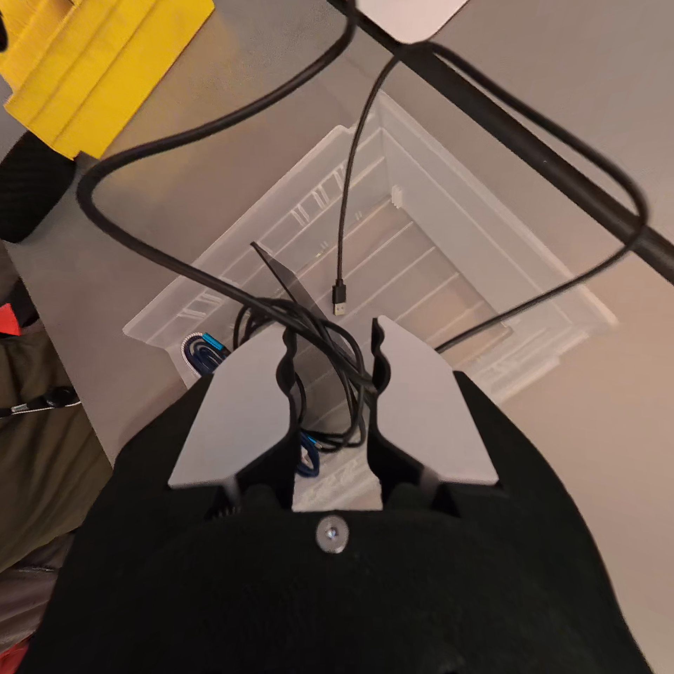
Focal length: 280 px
Tell me which of the spot at (304, 118) and the spot at (223, 415) sits nearer to the lens. Answer in a sentence.
When the spot at (304, 118) and the spot at (223, 415) are compared by distance to the camera, the closer is the spot at (223, 415).
From the camera, how far is the spot at (443, 284)? Answer in a sentence.
Relative to the camera, the spot at (443, 284) sits at a depth of 27 cm.
depth from camera for the spot at (160, 482)
Answer in a sentence.
In this image, the depth of the spot at (160, 482) is roughly 6 cm.
Measure how far the spot at (174, 315) and the spot at (160, 482) are from each other. Answer in a sentence.
A straight line from the spot at (174, 315) to the spot at (160, 482) would be 23 cm long.
Quick one: depth of the spot at (201, 171)? Answer in a sentence.
The range from the camera to the spot at (201, 171) is 36 cm.
Compute the depth of the spot at (174, 315) in camera coordinates. Answer in a sentence.
Along the camera's viewing axis, the spot at (174, 315) is 26 cm out.
How far does the spot at (80, 308) lie from the point of view of this shot? Answer in a sentence.
Measured from the camera, the spot at (80, 308) is 40 cm away.
